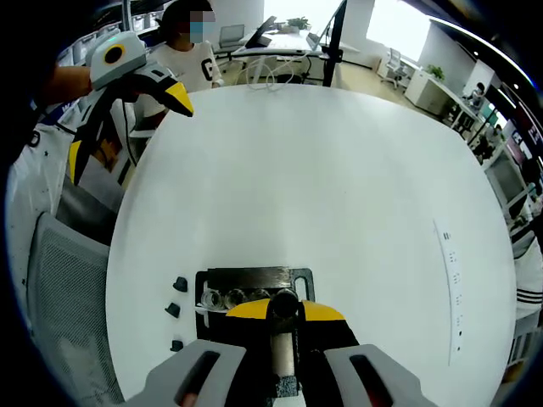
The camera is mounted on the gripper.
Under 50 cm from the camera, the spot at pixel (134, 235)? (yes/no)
yes
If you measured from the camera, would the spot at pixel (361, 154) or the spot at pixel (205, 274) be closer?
The spot at pixel (205, 274), by the look of it.
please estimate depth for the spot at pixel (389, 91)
Estimated at 228.7 cm.
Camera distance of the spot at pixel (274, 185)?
Approximately 25.8 cm.
